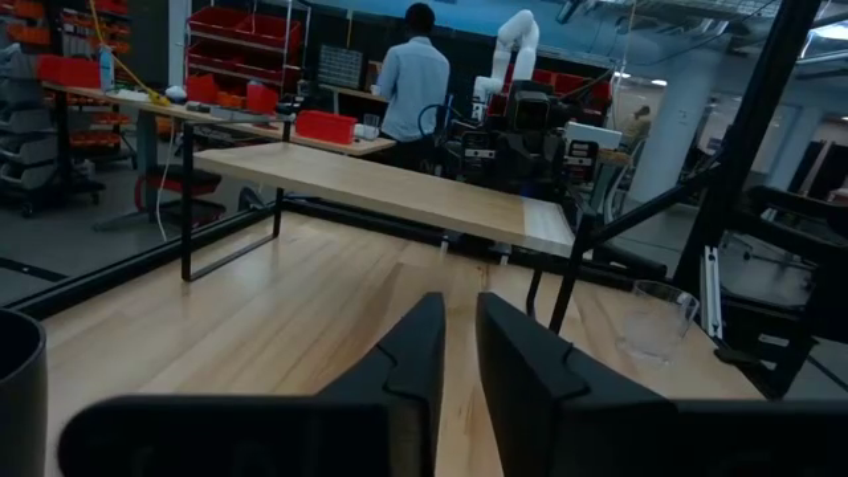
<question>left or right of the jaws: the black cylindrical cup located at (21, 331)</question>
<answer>Left.</answer>
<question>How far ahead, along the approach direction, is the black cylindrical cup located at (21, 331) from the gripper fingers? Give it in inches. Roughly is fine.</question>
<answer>Roughly 3 inches.</answer>
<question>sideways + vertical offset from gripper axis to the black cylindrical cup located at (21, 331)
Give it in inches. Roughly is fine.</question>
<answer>8 inches to the left, 2 inches down.</answer>
